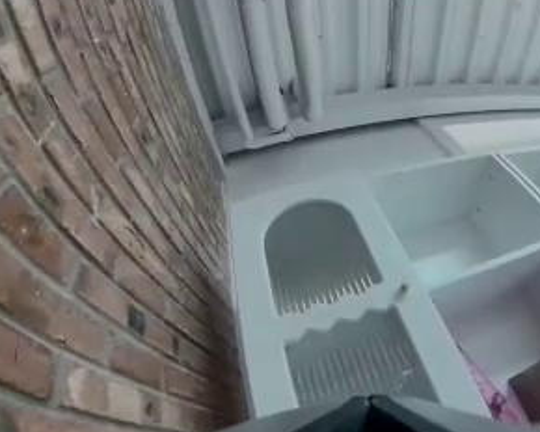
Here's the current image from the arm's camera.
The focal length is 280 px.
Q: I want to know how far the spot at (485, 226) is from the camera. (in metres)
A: Around 0.67 meters
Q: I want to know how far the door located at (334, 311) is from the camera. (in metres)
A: Around 0.40 meters
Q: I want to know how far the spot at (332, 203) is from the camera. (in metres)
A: Around 0.57 meters
